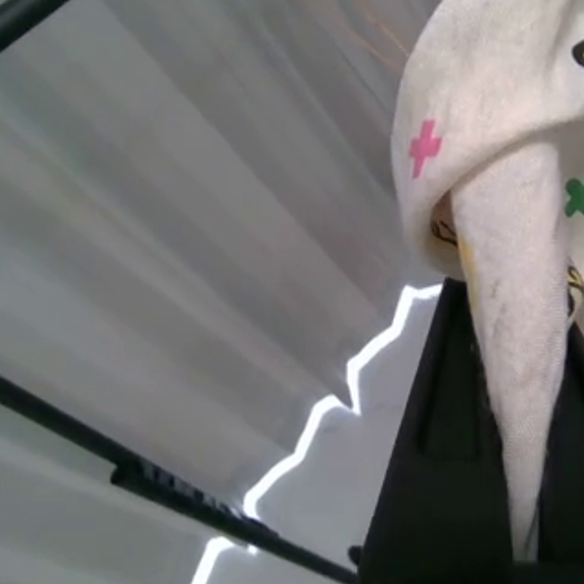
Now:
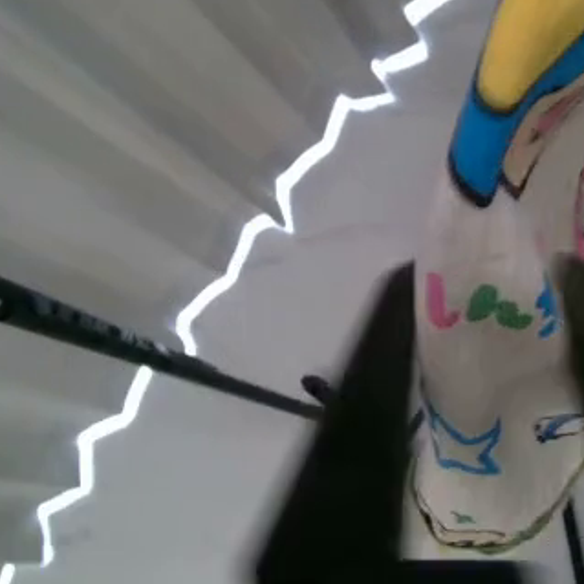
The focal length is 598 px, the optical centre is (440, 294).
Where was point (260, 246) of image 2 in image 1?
[326, 425]
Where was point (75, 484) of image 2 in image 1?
out of view
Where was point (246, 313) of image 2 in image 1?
[310, 491]
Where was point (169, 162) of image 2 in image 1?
[254, 350]
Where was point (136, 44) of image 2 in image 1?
[238, 255]
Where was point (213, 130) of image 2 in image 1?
[293, 322]
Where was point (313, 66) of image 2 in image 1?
[382, 266]
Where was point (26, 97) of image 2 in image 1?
[147, 300]
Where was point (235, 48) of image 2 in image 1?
[317, 254]
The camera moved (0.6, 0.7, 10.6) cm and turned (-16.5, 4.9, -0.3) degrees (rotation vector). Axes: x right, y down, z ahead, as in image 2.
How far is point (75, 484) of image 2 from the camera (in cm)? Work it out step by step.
Match in image 1: out of view, so can't triangulate
Estimated depth ≈ 137.2 cm
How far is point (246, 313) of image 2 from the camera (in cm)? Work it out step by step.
Match in image 1: (310, 491)
Lens distortion: small
With the camera's turn undone = (310, 491) rotated by (16.5, -4.9, 0.3) degrees = (262, 313)
Disparity in x = 262 − 246 = 16 px
Pixels from centre = 262 − 440 = -178 px
Depth = (focal length × move right − pixels from centre × move ahead) / disparity = (598 × 0.6 − (-178) × 10.6) / 16 = (358.8 − (-1886.8)) / 16 = 2245.6 / 16 = 140.3 cm
